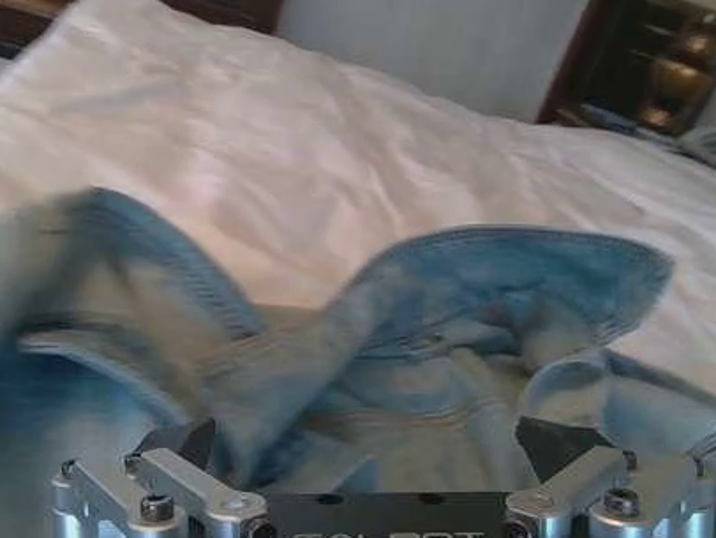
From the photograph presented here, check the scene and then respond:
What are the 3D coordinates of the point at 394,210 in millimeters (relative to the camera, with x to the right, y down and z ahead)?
(39, -65, 775)

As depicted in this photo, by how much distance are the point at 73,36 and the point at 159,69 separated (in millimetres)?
138

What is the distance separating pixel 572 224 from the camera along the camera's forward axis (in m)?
1.017

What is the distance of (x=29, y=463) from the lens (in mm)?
266

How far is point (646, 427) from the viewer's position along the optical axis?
48.7cm

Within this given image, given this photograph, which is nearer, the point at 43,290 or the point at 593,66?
the point at 43,290

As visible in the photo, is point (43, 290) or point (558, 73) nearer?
point (43, 290)

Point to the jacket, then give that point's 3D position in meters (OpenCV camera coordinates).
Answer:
[344, 353], at (-0.009, 0.052, 0.433)

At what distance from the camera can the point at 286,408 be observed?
36.6cm

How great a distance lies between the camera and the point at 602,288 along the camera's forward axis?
50.1 centimetres

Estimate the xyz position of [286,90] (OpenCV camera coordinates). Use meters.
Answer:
(-0.116, -0.286, 1.113)

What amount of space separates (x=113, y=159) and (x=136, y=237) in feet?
0.871

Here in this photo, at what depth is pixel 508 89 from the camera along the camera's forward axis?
3823 millimetres

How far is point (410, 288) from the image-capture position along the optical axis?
513 mm

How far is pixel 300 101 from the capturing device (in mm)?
1079

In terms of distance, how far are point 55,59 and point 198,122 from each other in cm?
20.2

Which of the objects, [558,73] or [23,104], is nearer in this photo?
[23,104]

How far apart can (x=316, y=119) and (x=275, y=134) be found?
136 mm
